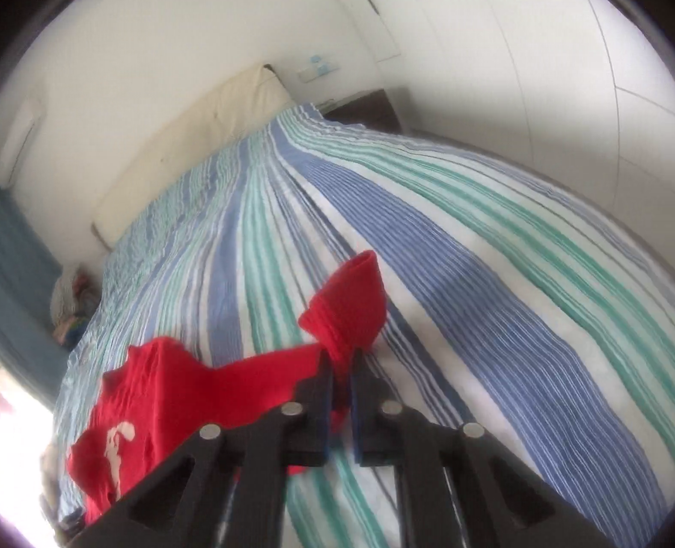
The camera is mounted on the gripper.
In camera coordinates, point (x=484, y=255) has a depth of 159 millimeters.
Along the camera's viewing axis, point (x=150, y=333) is 363 millimeters out.
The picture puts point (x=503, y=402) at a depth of 101 millimeters.
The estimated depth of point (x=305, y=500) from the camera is 110 millimeters.
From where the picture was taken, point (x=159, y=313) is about 388 millimeters away.
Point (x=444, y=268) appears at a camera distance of 171 millimeters.
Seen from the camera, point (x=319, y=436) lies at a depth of 66 millimeters.
